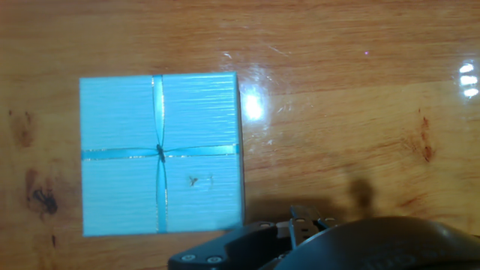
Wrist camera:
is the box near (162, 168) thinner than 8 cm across no
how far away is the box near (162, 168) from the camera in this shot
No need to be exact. 32 cm
